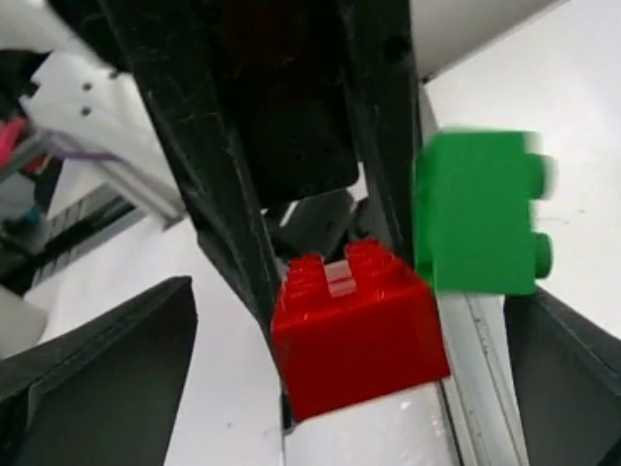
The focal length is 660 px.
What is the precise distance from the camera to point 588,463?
88 millimetres

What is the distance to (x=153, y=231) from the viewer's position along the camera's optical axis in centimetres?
90.0

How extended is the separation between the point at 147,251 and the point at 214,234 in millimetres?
702

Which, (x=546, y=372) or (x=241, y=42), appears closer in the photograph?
(x=546, y=372)

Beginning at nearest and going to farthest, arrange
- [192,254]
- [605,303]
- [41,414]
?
[41,414] → [605,303] → [192,254]

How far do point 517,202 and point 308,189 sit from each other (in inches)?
4.81

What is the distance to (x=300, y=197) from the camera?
23.5 cm

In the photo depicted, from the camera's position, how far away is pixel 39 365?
0.097 metres

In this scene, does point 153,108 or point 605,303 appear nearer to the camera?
point 153,108

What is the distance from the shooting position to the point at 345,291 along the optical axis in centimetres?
13.9

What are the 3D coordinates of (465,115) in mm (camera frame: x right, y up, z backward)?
(160, 122, -668)

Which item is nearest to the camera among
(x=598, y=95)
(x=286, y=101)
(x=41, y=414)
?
(x=41, y=414)

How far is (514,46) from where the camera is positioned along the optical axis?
68.4 centimetres

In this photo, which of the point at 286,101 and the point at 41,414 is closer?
the point at 41,414

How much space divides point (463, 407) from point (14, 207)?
2.351m

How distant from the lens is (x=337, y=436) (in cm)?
53.4

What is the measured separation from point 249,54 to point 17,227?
2593 mm

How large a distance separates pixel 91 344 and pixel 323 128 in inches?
5.12

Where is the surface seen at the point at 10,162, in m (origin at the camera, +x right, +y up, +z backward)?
(-0.595, 0.143, -1.368)

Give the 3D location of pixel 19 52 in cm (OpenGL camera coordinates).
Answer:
(-20.7, 12.9, -48.7)

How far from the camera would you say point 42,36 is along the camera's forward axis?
15.96 inches

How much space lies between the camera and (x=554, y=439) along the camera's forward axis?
0.343 feet

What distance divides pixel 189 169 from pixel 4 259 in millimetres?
2615
